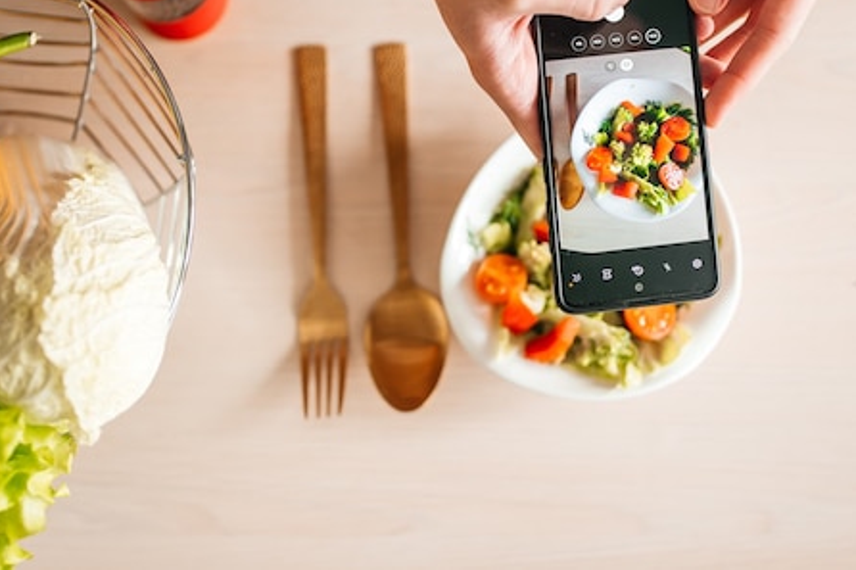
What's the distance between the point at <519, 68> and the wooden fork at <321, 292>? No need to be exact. roughly 177 mm
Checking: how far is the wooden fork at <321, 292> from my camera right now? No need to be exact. Close to 811 mm.
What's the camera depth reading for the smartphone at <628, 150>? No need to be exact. It's roughly 727 mm from the lens.
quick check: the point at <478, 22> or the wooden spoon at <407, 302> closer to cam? The point at <478, 22> is nearer the lens.
